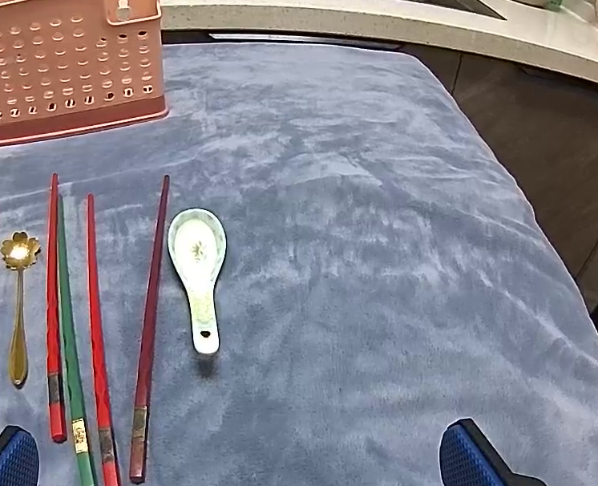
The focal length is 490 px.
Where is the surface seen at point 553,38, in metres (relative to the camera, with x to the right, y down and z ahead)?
(0.474, -0.381, 0.776)

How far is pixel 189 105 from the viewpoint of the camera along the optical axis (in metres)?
0.492

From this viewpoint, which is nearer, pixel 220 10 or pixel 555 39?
pixel 220 10

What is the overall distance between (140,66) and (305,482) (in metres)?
0.384

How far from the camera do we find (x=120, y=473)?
0.697ft

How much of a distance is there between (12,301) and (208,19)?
52.2 cm

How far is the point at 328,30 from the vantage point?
685 mm

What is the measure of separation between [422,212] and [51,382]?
28.4cm

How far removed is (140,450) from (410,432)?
0.138 meters

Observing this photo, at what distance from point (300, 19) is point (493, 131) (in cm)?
40.1

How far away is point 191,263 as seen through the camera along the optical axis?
1.030 feet

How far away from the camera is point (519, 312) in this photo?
30.8cm

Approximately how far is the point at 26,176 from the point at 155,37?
0.174 metres

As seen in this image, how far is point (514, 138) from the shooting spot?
848mm

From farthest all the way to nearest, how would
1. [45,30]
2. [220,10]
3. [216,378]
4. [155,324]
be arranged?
[220,10], [45,30], [155,324], [216,378]

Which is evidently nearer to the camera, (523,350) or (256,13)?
(523,350)

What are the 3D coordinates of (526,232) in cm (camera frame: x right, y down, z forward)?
(18.3, -1.2, 37.0)

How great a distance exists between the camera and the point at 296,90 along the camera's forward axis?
52.8 centimetres

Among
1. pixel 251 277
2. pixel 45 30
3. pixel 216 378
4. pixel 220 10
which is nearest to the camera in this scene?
pixel 216 378

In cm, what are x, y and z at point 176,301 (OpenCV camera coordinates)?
(-7.5, 3.5, 29.6)

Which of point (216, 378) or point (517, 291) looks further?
point (517, 291)

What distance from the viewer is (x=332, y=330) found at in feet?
0.945

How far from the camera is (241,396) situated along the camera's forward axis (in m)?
0.252
